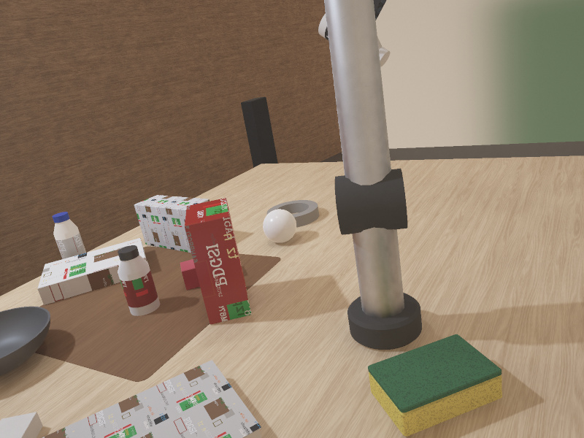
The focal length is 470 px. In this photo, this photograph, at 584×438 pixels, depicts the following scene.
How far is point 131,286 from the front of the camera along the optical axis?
2.428 ft

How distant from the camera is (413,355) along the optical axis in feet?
1.650

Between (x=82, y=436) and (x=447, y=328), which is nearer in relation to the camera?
(x=82, y=436)

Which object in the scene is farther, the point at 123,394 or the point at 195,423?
the point at 123,394

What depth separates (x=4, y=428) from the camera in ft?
1.717

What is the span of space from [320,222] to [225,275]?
38.4 cm

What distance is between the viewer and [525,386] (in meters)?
0.482

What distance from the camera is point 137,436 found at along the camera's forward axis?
1.540ft

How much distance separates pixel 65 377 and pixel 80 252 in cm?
41.5

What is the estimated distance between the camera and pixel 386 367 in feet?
1.613

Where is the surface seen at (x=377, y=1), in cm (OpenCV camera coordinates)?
(14.1, -36.0, 78.5)

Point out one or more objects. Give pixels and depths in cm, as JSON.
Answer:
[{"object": "sponge", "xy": [434, 383], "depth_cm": 45.8}, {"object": "ball", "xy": [279, 225], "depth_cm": 90.9}, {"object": "bottle", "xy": [137, 282], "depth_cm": 74.0}]

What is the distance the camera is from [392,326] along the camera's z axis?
1.840 ft

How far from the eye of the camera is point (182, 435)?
1.509 ft

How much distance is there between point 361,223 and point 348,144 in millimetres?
89

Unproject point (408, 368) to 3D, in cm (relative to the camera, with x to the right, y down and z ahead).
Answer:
(11.9, 15.2, 48.5)

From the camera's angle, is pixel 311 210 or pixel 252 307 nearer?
pixel 252 307

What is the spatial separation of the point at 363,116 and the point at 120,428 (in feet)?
1.351
